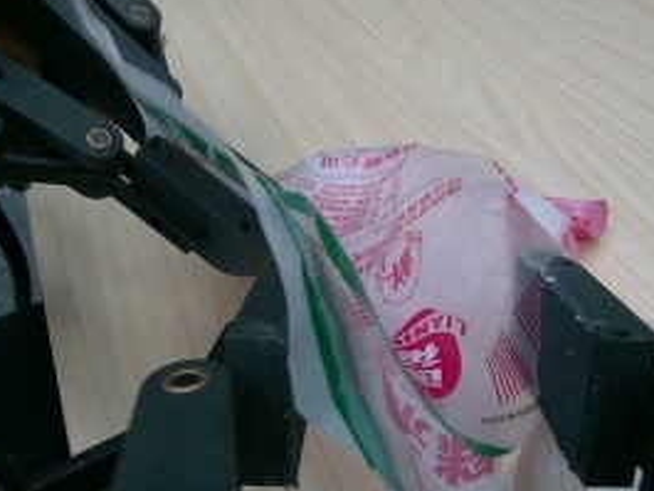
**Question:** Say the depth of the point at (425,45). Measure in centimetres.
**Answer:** approx. 34.3 centimetres

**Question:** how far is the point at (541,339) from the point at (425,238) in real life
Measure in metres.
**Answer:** approx. 0.026 metres

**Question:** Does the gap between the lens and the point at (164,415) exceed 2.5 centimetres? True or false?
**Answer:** true

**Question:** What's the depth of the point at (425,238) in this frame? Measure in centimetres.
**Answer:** approx. 9.4 centimetres

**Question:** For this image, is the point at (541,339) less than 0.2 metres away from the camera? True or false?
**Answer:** true

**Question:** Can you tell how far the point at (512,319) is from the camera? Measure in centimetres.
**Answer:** approx. 8.7 centimetres

